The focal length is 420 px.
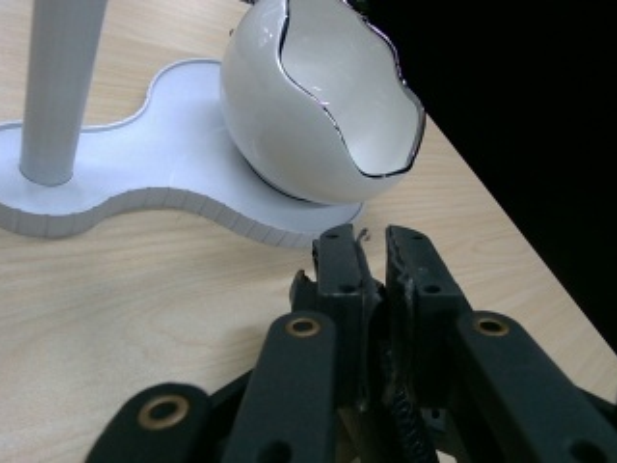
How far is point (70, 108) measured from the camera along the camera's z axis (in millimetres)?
167

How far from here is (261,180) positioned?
269 mm

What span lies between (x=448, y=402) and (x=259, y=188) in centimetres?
19.9

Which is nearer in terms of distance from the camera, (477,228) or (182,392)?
(182,392)

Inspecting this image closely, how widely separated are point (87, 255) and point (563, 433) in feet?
0.65

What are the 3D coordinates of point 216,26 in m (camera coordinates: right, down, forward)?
(-0.085, -0.192, 0.395)

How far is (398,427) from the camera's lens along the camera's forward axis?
0.298 feet

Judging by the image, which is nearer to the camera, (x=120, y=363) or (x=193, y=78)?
(x=120, y=363)

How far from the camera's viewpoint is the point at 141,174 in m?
0.22

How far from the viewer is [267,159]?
0.777ft

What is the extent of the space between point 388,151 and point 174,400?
9.81 inches

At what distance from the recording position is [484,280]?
14.51 inches

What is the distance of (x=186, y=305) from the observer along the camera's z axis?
8.11 inches

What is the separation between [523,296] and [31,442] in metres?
0.39

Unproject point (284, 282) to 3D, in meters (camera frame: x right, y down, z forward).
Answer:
(-0.014, 0.030, 0.246)

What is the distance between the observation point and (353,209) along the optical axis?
304 millimetres

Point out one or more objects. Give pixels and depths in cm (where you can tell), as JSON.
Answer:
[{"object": "white plastic stand", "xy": [160, 164], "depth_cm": 23.2}, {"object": "glossy white egg-shaped ceramic bowl", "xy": [334, 107]}, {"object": "round post", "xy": [58, 87], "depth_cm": 15.8}]
